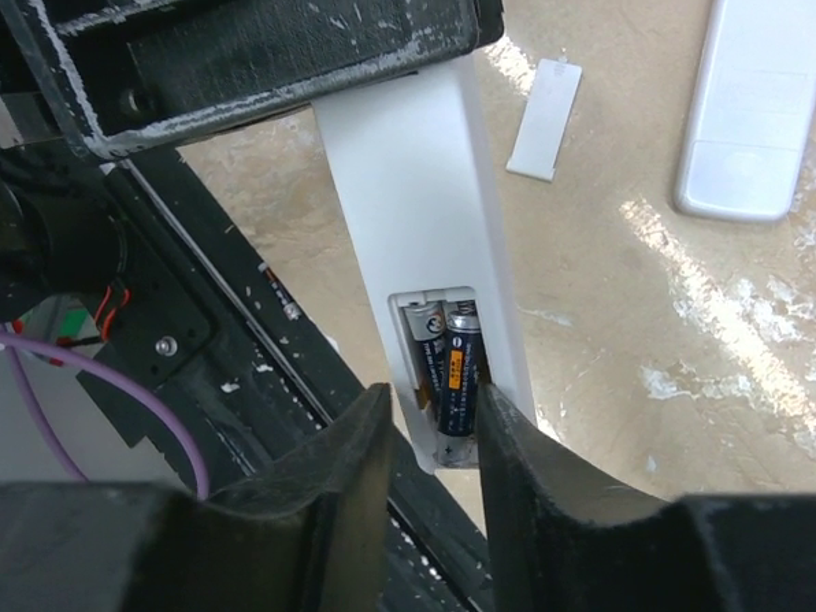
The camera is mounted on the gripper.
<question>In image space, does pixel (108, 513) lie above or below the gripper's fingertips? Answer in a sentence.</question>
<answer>In the picture, pixel (108, 513) is below the gripper's fingertips.</answer>
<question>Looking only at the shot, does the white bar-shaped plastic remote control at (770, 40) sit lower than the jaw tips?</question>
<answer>No.</answer>
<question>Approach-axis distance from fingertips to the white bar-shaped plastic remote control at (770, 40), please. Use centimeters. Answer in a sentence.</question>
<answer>Along the tool axis, the white bar-shaped plastic remote control at (770, 40) sits beyond the tool tip by 18.4 cm.</answer>
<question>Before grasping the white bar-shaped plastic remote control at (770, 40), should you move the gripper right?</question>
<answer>Yes.</answer>
